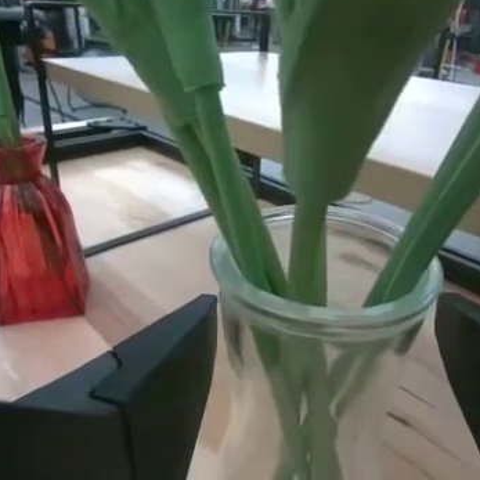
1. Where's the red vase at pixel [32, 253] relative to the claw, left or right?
left
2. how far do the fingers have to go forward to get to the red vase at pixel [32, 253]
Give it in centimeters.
15.2
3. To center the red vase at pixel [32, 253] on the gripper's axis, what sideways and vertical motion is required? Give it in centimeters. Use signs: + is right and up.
(-16.4, -5.1)
